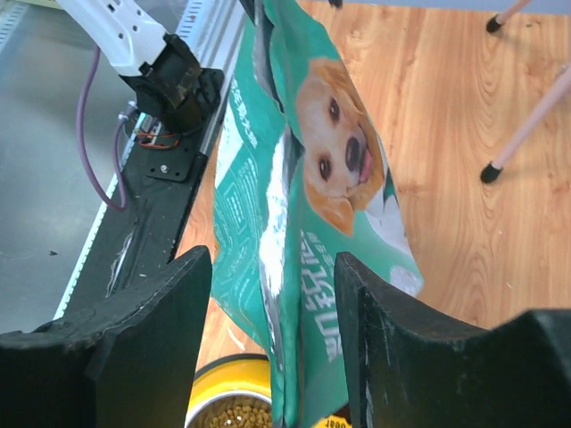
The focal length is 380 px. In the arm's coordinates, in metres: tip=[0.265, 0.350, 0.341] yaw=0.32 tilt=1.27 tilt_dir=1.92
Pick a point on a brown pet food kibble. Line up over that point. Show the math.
Brown pet food kibble: pixel (241, 410)
Spot straight below the gripper: (308, 332)
Error right in the image ≈ -0.073 m
Error up in the image ≈ -0.081 m
Image right, in the arm's axes = (cos(yaw), sin(yaw)) = (cos(0.32), sin(0.32)) = (0.949, 0.315)
Image up, in the arm's axes = (-sin(yaw), cos(yaw)) = (-0.315, 0.949)
Move = error right × image right + error up × image up = -0.073 × (0.949, 0.315) + (-0.081) × (-0.315, 0.949) = (-0.044, -0.100) m
New position = tip + move = (0.265, 0.350) + (-0.044, -0.100) = (0.221, 0.250) m
Length of the move = √((-0.044)² + (-0.100)²) = 0.109 m
Lined up before the move (within 0.02 m)? 0.109 ≥ 0.02, so no
